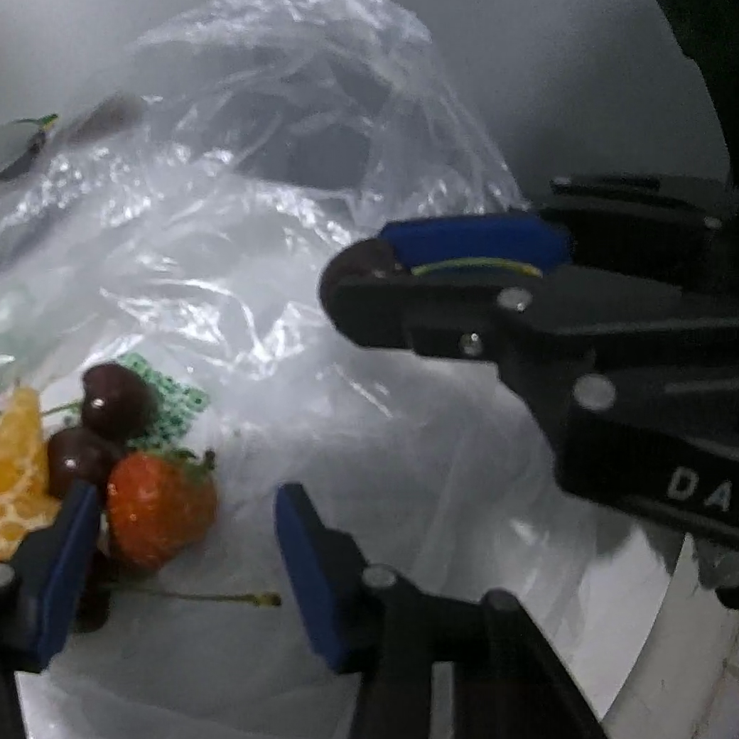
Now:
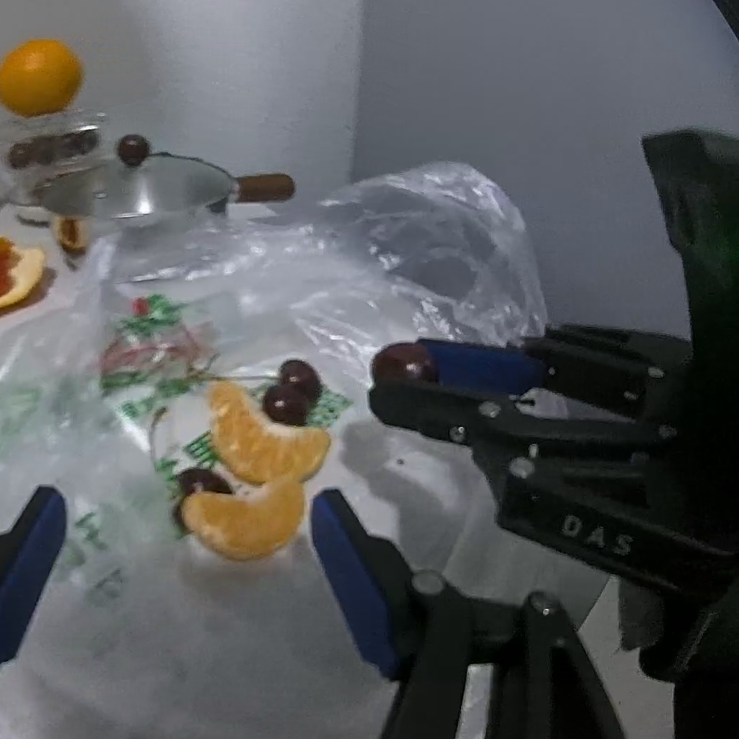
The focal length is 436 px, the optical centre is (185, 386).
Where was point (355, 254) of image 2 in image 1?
[165, 167]
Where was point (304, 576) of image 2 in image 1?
[137, 713]
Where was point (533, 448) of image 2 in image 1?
on the gripper
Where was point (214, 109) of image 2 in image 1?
[66, 59]
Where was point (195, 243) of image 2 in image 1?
out of view
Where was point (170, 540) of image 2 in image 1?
out of view
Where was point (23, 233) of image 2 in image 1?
out of view
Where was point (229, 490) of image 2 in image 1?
hidden
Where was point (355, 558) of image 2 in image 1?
on the gripper
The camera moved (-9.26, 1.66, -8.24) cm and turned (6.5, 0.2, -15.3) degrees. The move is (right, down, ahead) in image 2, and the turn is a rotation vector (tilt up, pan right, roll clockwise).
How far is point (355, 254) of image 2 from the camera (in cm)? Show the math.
Same point in image 1: (165, 167)
Lens distortion: too large to triangulate
Depth by eye ≈ 23.8 cm
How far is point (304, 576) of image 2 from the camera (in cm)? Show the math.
Same point in image 1: (137, 713)
Lens distortion: too large to triangulate
Depth by eye ≈ 17.2 cm
